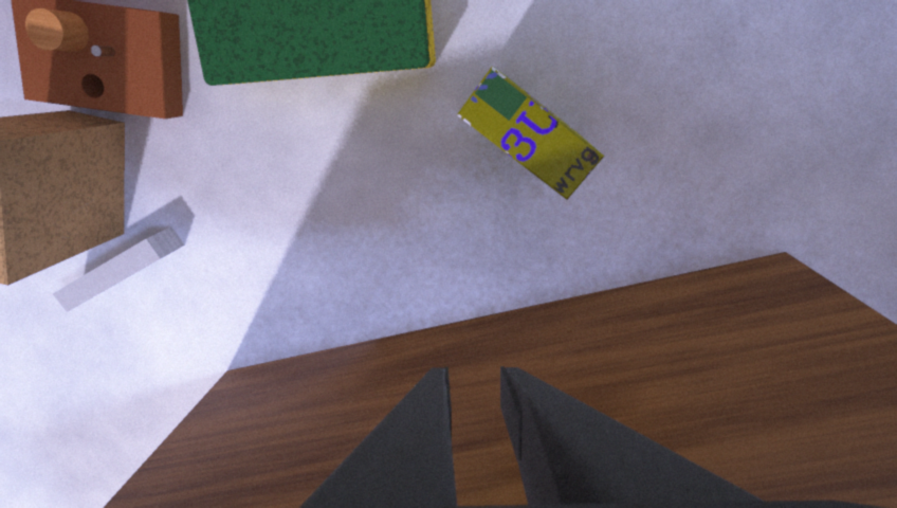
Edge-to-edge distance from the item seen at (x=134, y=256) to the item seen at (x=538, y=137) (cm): 18
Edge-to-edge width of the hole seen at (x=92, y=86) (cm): 1
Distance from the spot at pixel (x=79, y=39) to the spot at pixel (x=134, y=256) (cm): 11
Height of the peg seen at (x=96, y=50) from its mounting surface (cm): 1
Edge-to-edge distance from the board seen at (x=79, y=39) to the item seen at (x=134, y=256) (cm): 6
